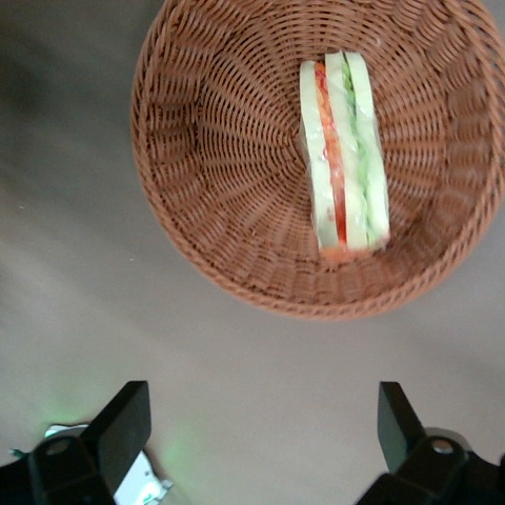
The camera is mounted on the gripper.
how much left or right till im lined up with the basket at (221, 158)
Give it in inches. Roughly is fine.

left 2 inches

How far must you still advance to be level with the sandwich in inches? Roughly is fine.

roughly 5 inches

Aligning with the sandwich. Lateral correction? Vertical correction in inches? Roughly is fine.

right 2 inches and up 4 inches

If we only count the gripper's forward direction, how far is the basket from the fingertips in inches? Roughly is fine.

roughly 9 inches

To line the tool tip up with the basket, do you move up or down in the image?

up

